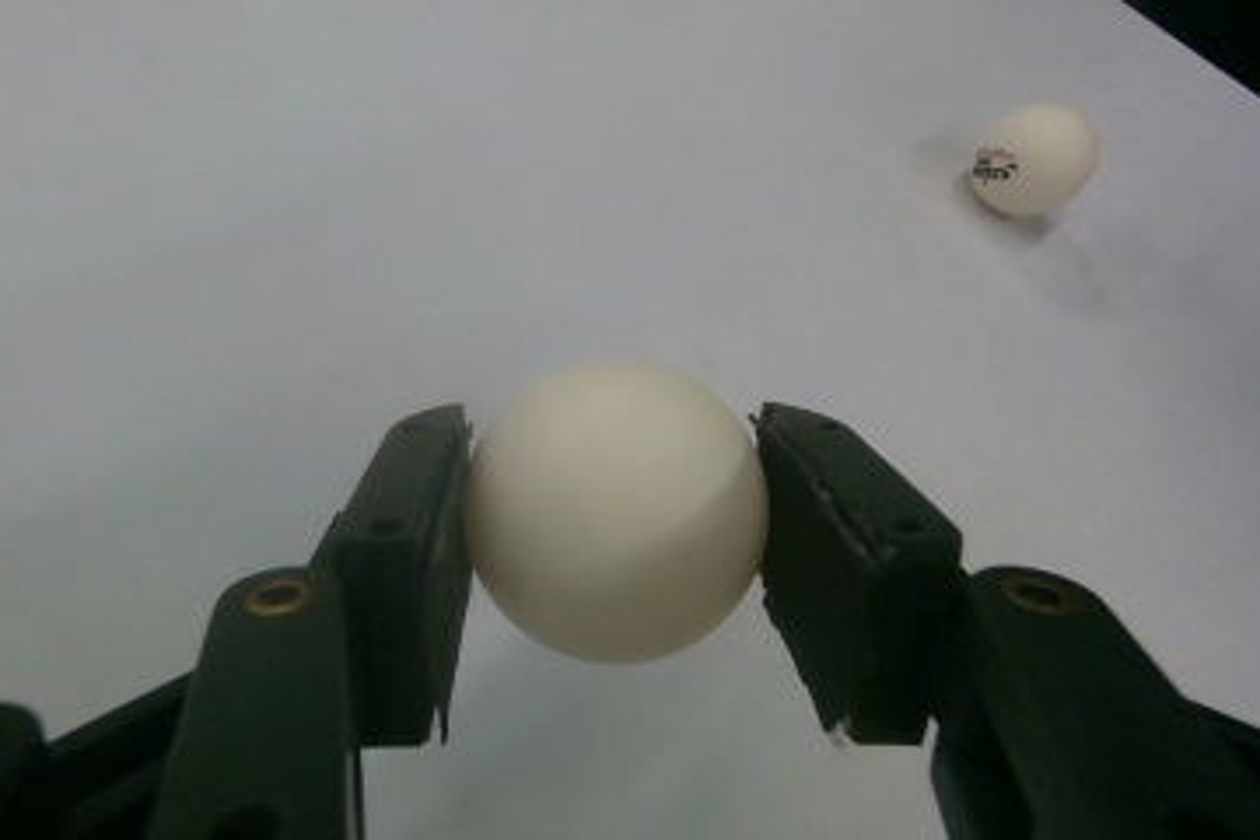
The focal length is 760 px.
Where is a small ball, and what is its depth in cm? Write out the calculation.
Position in the image: (1034, 159)
Endpoints: (984, 136), (1084, 186)
Apparent size = sqrt((1084 - 984)^2 + (186 - 136)^2) = 112 px
Real size: about 3.9 cm
Distance = focal length * real size / apparent size = 760 * 3.9 / 112 = 26.5 cm
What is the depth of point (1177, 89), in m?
0.373
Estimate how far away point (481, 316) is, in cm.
22.1
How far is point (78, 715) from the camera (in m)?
0.153
